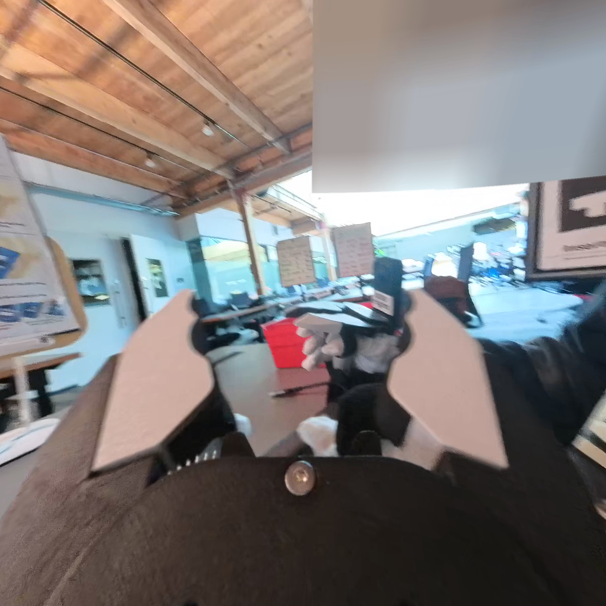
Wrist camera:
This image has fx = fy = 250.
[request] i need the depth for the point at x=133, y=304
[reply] ~4.706 m
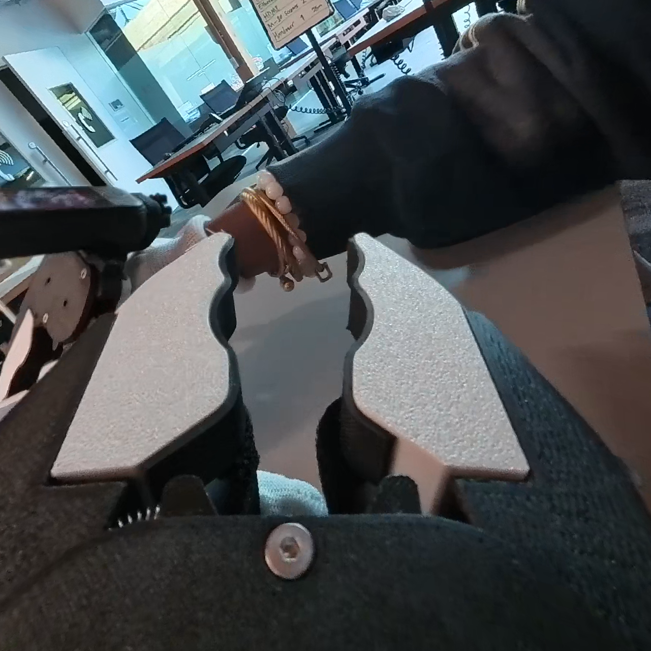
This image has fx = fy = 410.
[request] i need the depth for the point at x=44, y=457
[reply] ~0.064 m
